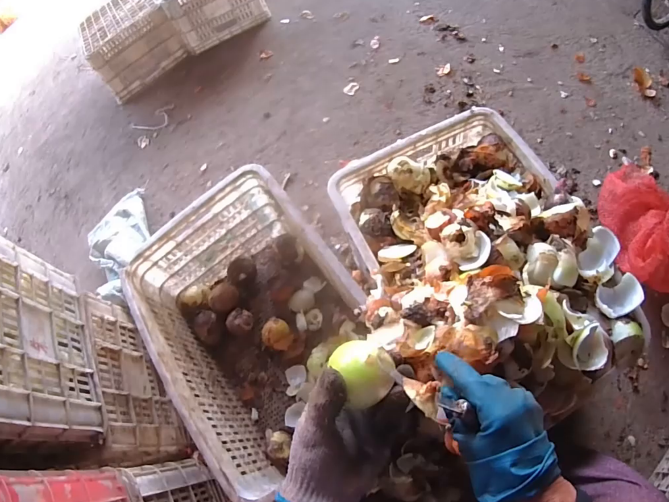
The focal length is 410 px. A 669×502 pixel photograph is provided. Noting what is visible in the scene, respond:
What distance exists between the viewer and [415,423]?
728mm

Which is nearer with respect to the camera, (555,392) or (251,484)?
(555,392)

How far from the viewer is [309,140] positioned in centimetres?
108.6

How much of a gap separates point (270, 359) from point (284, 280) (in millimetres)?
181

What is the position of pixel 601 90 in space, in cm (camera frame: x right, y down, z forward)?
(84.6, -51.9, 100.8)

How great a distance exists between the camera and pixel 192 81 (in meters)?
1.291

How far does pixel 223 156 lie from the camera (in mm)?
1121

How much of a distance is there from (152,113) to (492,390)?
1374mm

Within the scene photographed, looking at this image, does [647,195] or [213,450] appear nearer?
[213,450]

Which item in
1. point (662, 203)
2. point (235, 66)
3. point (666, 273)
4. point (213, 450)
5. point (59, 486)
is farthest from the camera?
point (235, 66)

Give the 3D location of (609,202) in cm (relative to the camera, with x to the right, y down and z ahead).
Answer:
(67.6, -12.5, 82.6)

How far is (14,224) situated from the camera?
123.4 centimetres

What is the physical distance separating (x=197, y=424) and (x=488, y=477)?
0.462m

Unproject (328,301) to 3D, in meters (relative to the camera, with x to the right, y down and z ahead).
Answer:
(-0.014, 0.109, 0.871)

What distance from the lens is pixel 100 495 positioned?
1.528ft

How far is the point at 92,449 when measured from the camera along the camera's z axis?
22.99 inches

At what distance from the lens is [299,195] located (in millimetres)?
1017

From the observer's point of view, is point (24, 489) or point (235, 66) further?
point (235, 66)

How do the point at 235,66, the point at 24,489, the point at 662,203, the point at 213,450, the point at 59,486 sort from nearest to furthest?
the point at 24,489, the point at 59,486, the point at 213,450, the point at 662,203, the point at 235,66

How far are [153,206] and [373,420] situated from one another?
3.214 feet

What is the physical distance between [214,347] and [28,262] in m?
0.451

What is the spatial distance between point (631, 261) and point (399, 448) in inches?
23.99

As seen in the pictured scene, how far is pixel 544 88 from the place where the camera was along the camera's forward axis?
3.398 ft
